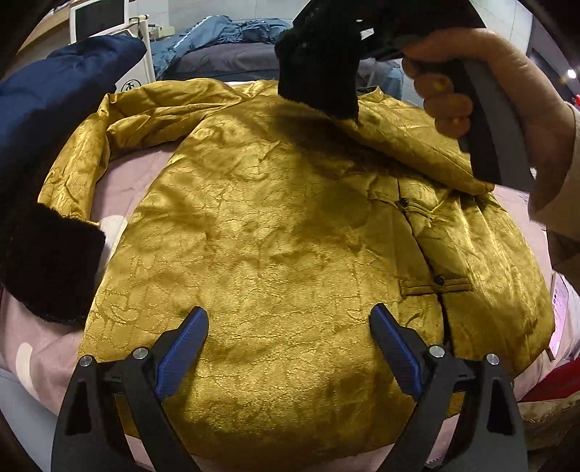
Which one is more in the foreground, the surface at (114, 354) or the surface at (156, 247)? the surface at (114, 354)
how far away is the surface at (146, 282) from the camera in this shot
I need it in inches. 4.2 in
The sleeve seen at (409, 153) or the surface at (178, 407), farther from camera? the sleeve seen at (409, 153)
